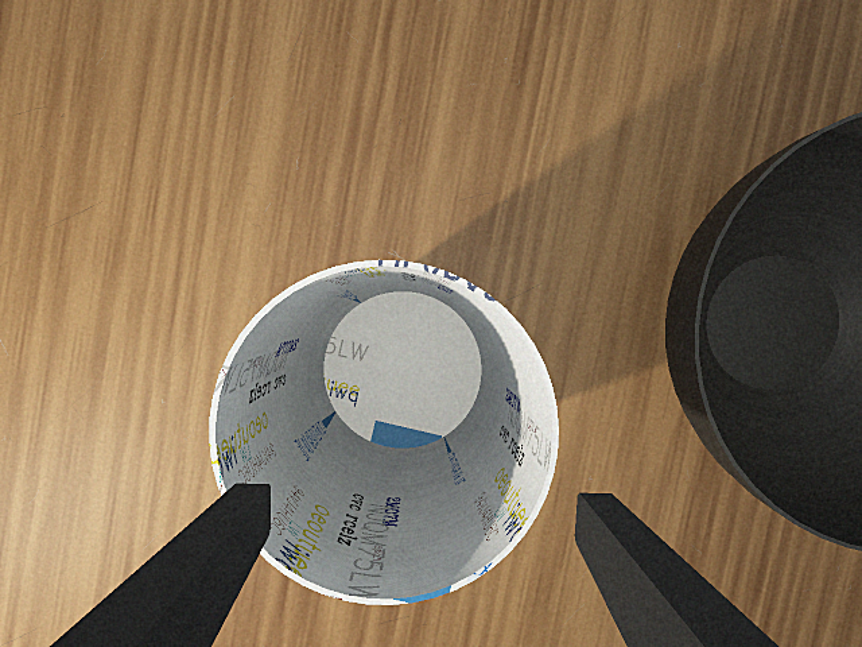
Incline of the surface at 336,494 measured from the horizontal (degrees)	88 deg
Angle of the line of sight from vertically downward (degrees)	3 deg
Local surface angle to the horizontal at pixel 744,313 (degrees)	0 deg
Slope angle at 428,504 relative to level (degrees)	88 deg
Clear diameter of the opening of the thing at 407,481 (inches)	4.1 inches
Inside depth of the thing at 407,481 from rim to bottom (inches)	5.6 inches
